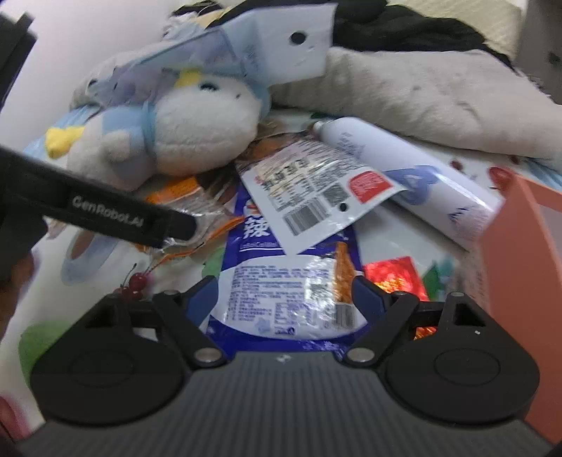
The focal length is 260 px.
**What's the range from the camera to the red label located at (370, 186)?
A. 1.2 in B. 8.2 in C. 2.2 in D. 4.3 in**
B

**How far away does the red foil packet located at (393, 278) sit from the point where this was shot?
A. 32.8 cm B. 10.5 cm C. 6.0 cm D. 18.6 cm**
D

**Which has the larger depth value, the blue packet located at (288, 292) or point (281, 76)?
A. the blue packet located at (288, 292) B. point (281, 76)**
B

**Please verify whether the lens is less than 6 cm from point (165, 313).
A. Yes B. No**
B

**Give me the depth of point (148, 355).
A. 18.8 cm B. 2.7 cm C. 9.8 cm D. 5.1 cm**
D

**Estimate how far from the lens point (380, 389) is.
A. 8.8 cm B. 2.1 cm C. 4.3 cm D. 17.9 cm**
C

